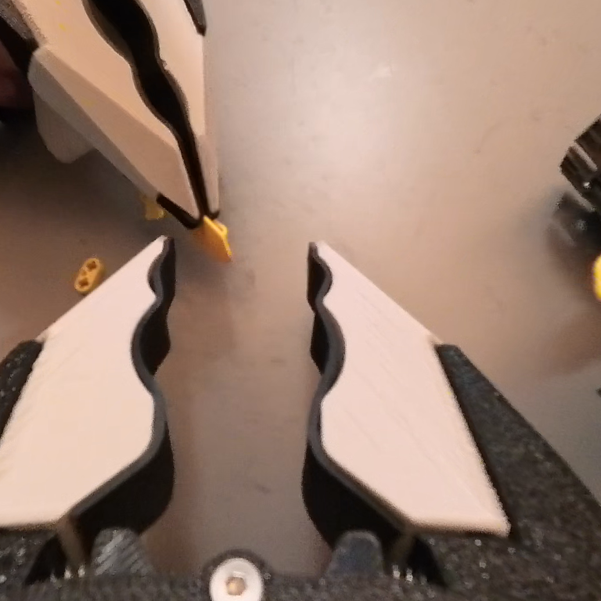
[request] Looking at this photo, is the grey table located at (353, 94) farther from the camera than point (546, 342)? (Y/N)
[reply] Y.
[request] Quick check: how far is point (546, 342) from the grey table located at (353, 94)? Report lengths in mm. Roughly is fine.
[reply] 128
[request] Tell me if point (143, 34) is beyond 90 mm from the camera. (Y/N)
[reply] Y.
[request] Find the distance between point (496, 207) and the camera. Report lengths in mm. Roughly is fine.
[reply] 183
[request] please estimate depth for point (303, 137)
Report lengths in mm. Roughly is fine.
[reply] 204
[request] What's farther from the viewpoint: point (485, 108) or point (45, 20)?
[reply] point (485, 108)
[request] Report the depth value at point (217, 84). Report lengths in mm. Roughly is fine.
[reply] 221
